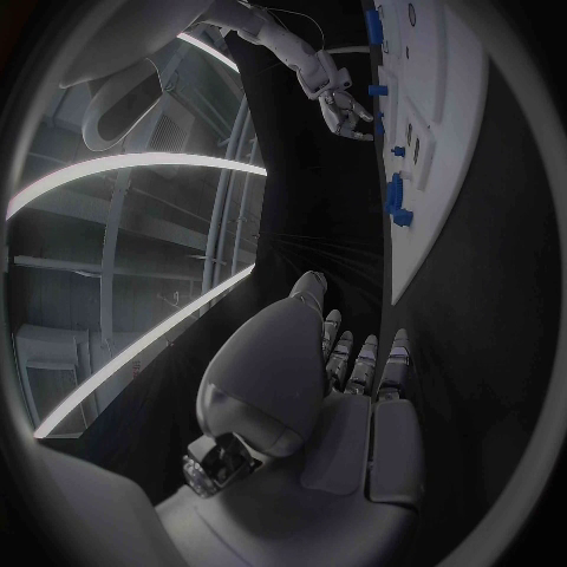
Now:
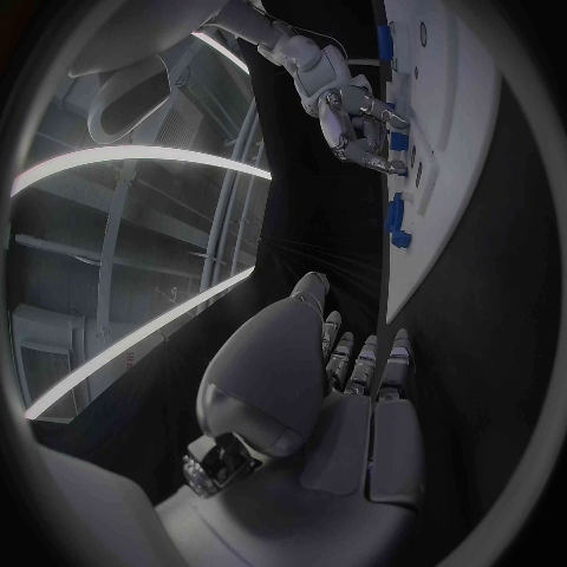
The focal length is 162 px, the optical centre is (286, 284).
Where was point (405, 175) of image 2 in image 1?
[402, 154]
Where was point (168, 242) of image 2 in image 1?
[167, 248]
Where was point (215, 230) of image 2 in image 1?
[213, 231]
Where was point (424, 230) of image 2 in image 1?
[425, 206]
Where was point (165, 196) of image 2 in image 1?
[162, 202]
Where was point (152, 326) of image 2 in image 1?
[157, 332]
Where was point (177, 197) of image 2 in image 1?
[174, 202]
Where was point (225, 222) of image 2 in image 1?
[222, 222]
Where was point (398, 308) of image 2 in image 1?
[404, 287]
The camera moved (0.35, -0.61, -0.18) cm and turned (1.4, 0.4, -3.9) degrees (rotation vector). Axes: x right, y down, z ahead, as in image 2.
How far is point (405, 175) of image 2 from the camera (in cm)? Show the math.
Same point in image 1: (402, 154)
Lens distortion: too large to triangulate
Estimated depth ≈ 14.4 cm
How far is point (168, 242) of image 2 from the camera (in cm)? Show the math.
Same point in image 1: (167, 248)
Lens distortion: too large to triangulate
Estimated depth ≈ 183.8 cm
